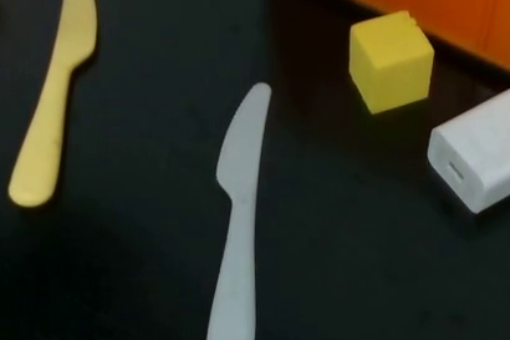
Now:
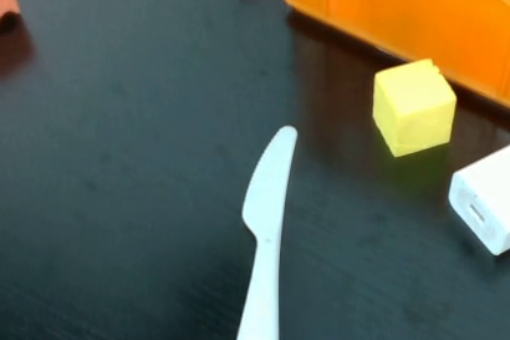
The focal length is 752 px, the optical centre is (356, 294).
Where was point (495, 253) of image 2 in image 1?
[475, 212]
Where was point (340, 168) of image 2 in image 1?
[316, 126]
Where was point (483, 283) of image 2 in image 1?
[462, 242]
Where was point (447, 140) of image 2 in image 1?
[425, 95]
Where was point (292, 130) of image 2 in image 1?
[266, 87]
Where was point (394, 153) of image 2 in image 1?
[371, 110]
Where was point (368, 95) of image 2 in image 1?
[344, 50]
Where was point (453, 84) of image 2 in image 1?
[431, 37]
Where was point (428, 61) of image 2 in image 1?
[405, 13]
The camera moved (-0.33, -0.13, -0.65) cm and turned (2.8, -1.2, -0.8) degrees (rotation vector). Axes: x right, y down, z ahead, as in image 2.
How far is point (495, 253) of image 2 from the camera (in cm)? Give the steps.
Same point in image 1: (475, 212)
Lens distortion: small
Without the rotation = (475, 212) rotated by (-2.8, 1.2, 0.8) degrees = (492, 251)
Shift in x = 492 − 495 = -3 px, too small to triangulate
Depth by eye ≈ 41.6 cm
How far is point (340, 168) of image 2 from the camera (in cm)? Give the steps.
Same point in image 1: (316, 126)
Lens distortion: small
Without the rotation = (316, 126) rotated by (-2.8, 1.2, 0.8) degrees = (334, 164)
Shift in x = 334 − 340 = -6 px, too small to triangulate
Depth by eye ≈ 44.5 cm
